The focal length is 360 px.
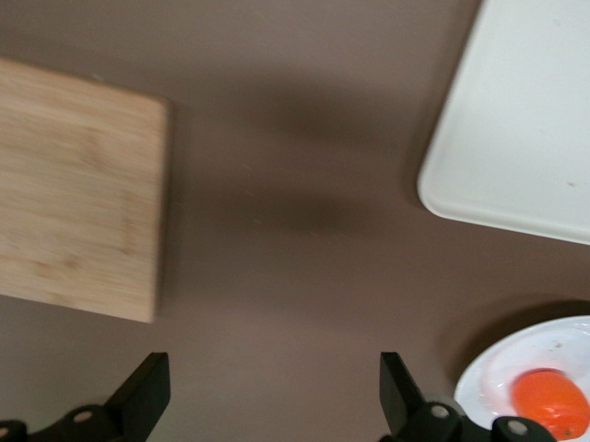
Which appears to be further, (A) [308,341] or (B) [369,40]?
(A) [308,341]

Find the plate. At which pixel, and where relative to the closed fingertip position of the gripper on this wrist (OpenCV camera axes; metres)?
(553, 343), offset (0.295, 0.069, 0.230)

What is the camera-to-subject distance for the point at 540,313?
38.7 cm

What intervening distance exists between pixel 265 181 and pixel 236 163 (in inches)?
1.18

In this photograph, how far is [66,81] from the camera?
0.274 metres

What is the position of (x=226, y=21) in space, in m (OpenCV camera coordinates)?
(-0.054, -0.152, 0.265)

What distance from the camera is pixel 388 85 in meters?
0.284

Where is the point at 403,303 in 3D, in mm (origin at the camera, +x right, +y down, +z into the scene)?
(114, 85, 386)

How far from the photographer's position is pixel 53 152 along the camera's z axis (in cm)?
29.9

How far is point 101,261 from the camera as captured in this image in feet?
1.144

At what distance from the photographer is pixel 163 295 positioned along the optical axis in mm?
388

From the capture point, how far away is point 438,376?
0.438 metres

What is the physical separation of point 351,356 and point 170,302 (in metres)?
0.220

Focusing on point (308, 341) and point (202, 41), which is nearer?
point (202, 41)

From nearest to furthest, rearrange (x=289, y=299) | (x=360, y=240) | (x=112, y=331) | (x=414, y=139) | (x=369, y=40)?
(x=369, y=40) → (x=414, y=139) → (x=360, y=240) → (x=289, y=299) → (x=112, y=331)

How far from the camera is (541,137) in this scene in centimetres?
29.9

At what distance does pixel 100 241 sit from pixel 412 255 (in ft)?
0.996

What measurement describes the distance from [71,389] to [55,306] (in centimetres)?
14.3
